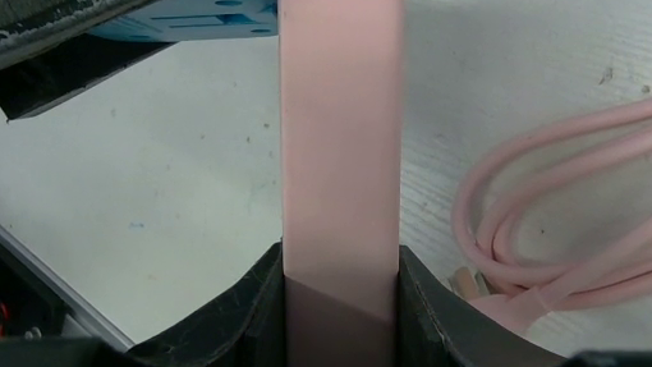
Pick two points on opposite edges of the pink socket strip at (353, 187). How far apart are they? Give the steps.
Physical size ≈ 2.5 cm
Endpoints: (284, 187), (398, 187)
Size in the image = 398 - 284 = 114 px
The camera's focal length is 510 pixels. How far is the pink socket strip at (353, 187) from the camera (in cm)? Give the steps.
Depth = focal length × physical size / size in the image = 510 × 2.5 / 114 = 11.2 cm
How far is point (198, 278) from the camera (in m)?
0.320
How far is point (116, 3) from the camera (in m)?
0.089
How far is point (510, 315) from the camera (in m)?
0.224
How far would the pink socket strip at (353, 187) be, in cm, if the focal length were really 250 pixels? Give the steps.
Depth = focal length × physical size / size in the image = 250 × 2.5 / 114 = 5.5 cm
